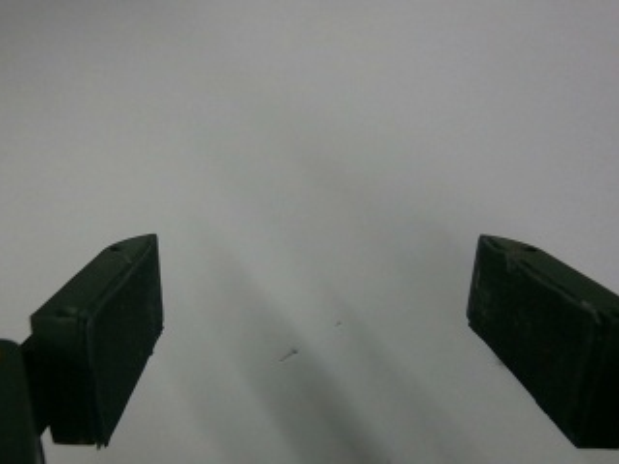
Which of the point at 546,28 or the point at 389,292 is the shorter distance from the camera? The point at 389,292.
What's the z-distance of the point at 93,161 from the camera? Answer in millimeters. 168 mm.
From where this photo was taken, how far away is the point at 333,109? Answer in millimeters. 177 mm.
Does the point at 58,347 fall at a range of less than 33 mm from the camera? Nope.
I want the one farther from the camera, the point at 501,443 or the point at 333,231. The point at 333,231.
